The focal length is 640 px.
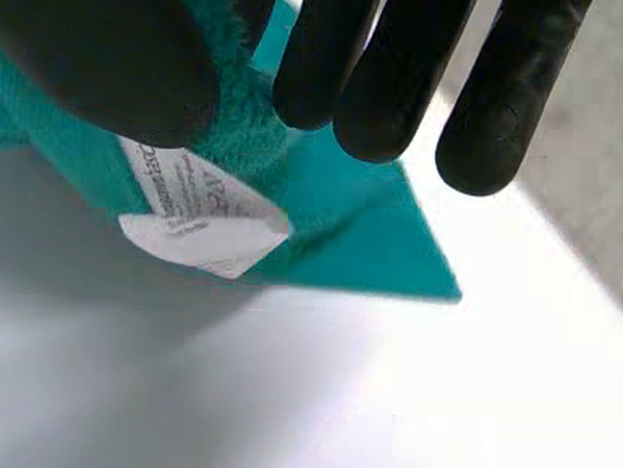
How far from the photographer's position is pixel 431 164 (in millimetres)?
538

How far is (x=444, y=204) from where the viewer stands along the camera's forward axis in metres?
0.506

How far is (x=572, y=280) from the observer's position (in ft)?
1.890

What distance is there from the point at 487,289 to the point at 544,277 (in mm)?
97

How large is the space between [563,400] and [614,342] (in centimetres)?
14.1

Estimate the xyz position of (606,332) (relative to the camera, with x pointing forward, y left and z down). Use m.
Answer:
(0.554, -0.247, 0.082)

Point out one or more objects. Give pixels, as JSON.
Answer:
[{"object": "white care label", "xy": [199, 219]}]

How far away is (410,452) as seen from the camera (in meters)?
0.329

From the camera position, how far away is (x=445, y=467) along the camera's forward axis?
33.7 cm

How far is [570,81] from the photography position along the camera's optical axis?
0.604 metres

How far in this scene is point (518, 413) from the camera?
40.0cm

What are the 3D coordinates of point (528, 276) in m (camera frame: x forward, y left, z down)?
(0.520, -0.172, 0.033)

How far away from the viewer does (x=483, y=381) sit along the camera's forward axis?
1.302 ft
